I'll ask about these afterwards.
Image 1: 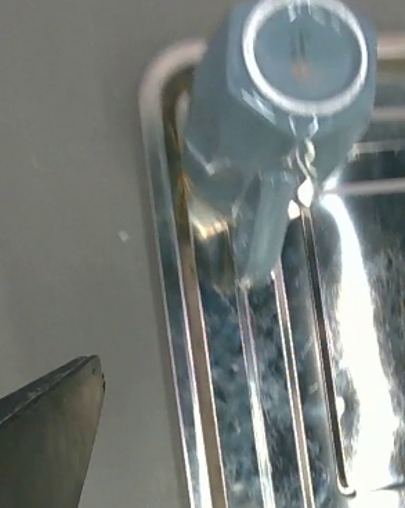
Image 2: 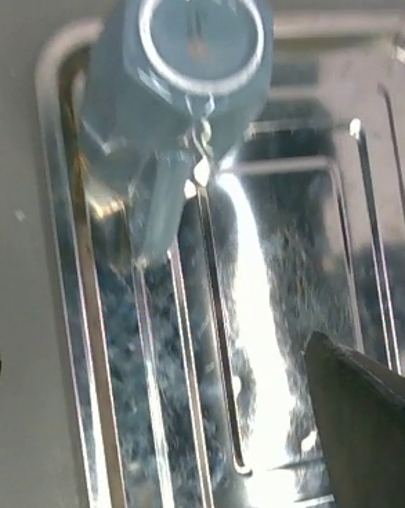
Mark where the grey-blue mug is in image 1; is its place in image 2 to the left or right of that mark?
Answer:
Left.
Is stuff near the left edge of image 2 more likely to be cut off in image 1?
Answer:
No.
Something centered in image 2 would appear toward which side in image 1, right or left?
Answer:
Right.
